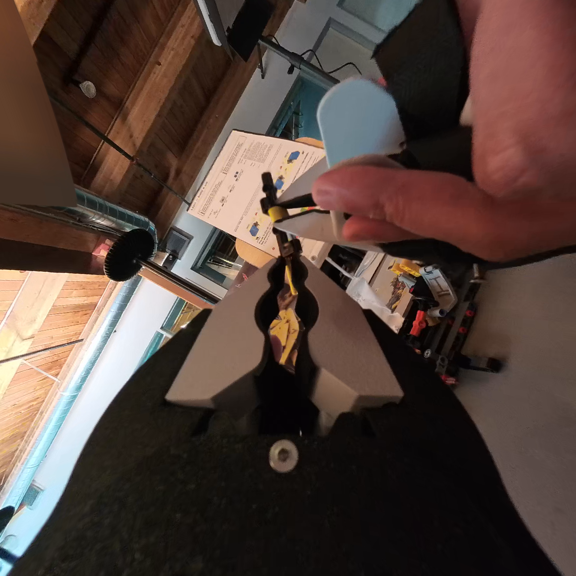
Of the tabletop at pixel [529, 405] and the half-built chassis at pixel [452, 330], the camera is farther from the half-built chassis.
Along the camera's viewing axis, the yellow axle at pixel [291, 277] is 0.13 meters out.
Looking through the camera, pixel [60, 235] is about 2.21 meters away.
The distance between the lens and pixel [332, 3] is 3.95 meters.
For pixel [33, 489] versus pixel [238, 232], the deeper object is pixel [33, 489].
